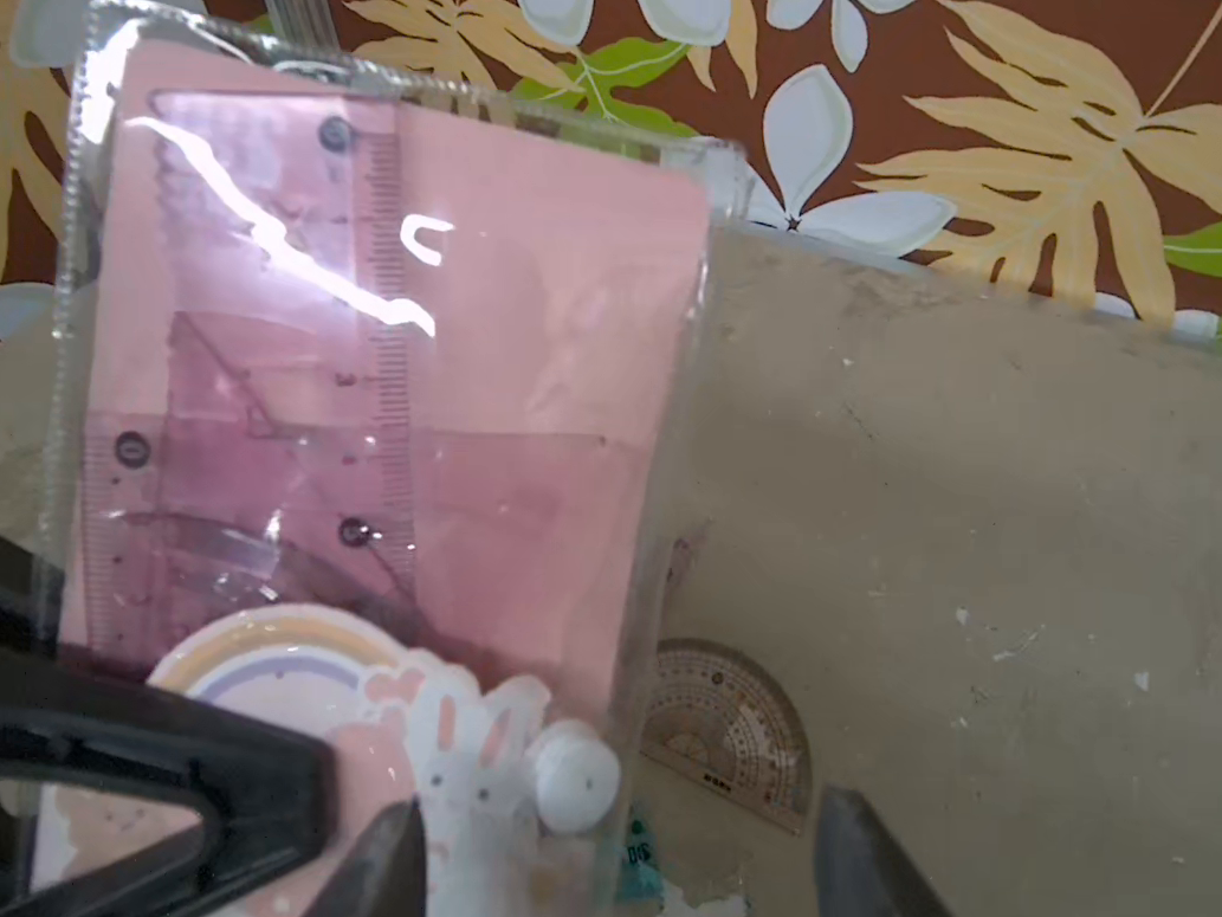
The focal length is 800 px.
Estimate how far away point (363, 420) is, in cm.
10.6
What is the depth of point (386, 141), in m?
0.104
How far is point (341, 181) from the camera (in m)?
0.103
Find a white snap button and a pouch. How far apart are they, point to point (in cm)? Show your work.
White snap button: pixel (575, 780), depth ~ 10.5 cm
Pouch: pixel (540, 324), depth ~ 10.9 cm
Gap across the image ~ 5.6 cm
Depth gap = 10.9 - 10.5 = 0.4 cm
Straight-line distance = sqrt(gap across the image**2 + depth gap**2) = sqrt(5.6**2 + 0.4**2) = 5.6 cm
